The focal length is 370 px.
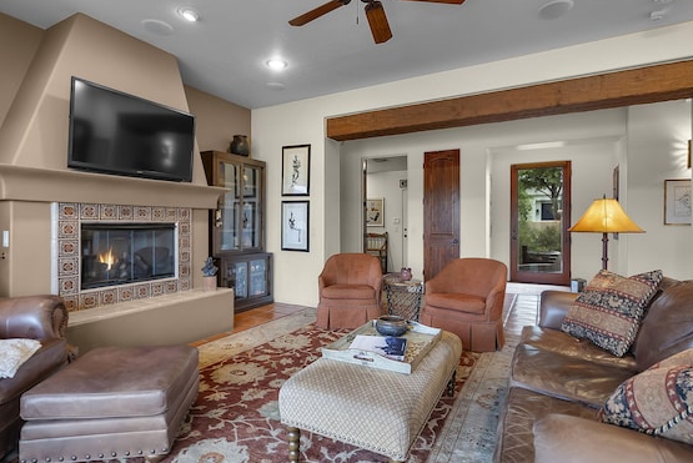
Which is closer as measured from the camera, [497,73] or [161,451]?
[161,451]

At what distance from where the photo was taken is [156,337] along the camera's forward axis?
322cm

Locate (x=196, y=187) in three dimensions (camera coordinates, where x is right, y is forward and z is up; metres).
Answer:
(-1.58, 3.83, 0.46)

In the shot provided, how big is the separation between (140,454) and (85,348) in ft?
4.88

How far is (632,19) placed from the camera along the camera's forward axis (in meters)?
3.08

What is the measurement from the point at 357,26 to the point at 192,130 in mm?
1912

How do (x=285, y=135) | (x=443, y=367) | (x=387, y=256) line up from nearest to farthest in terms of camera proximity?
(x=443, y=367) → (x=285, y=135) → (x=387, y=256)

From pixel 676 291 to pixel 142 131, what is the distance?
3.95 meters

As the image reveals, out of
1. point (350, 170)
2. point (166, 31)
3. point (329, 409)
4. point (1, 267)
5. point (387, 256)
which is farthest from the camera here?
point (387, 256)

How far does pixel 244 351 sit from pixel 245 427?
1.25m

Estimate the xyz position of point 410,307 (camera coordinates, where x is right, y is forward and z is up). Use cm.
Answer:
(86, 500, -103)

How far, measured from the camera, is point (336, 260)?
173 inches

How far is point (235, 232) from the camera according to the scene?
15.9 ft

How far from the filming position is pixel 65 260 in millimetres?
2942

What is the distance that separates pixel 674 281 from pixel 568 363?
91 cm

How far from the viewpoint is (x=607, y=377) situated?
168cm

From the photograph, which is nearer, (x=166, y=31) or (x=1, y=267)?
(x=1, y=267)

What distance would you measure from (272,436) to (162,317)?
6.01ft

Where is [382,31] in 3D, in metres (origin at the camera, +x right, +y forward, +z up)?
(0.24, 2.49, 1.36)

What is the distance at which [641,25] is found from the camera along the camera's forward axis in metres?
3.18

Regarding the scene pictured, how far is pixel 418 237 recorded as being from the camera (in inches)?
247

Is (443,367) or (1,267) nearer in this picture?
(443,367)

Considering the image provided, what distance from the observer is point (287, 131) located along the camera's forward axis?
16.9ft
